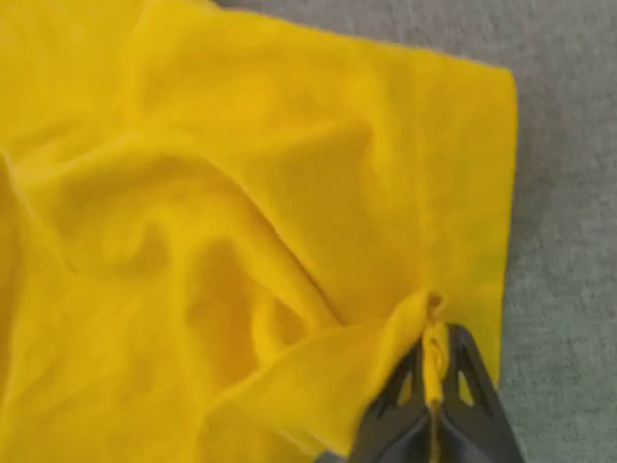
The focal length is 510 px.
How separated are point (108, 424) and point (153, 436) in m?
0.01

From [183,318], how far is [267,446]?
1.37 inches

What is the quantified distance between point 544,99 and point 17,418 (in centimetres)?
15.2

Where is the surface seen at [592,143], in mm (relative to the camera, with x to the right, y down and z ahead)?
(60, -19, 102)

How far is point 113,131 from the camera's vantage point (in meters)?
0.14

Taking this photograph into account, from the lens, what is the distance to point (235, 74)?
12.0 centimetres

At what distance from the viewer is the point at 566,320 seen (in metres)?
0.10

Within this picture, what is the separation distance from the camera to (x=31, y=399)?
0.15 metres

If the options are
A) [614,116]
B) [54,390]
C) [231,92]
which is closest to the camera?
[614,116]

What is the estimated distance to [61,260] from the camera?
0.468 feet

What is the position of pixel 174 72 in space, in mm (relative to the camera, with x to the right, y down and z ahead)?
(-28, -35, 125)

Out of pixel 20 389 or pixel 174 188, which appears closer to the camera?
pixel 174 188

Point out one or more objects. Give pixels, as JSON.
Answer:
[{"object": "rumpled sleeve", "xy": [356, 162]}]

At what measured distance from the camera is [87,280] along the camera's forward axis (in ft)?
0.47

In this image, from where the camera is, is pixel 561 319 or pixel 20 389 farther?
pixel 20 389

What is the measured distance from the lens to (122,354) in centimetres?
13.8

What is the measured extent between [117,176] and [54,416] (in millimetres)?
65

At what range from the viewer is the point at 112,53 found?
139 millimetres
